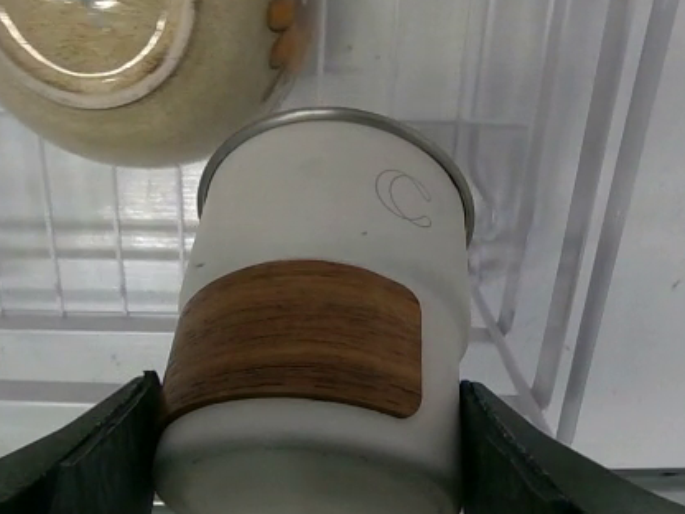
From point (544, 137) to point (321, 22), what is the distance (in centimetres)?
10.9

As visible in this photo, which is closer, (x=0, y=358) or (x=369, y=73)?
(x=369, y=73)

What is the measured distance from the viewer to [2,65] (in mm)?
175

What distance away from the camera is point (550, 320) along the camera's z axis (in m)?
0.321

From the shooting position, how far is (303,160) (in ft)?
0.468

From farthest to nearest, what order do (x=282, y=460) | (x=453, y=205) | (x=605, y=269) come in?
(x=605, y=269) → (x=453, y=205) → (x=282, y=460)

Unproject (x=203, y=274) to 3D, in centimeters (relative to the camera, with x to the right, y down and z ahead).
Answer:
(-2.9, 0.4, 13.4)

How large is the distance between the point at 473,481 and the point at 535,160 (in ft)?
0.671

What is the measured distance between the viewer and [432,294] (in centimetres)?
13.3

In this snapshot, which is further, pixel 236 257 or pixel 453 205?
pixel 453 205

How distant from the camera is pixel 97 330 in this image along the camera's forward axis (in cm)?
32.0

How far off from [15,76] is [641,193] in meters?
0.258

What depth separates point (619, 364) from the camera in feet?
1.079

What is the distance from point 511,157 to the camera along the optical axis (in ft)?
0.966

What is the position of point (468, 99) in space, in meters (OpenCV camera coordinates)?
(0.055, -0.068, 0.286)

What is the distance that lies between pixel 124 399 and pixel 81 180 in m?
0.196

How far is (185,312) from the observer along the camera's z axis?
134 millimetres
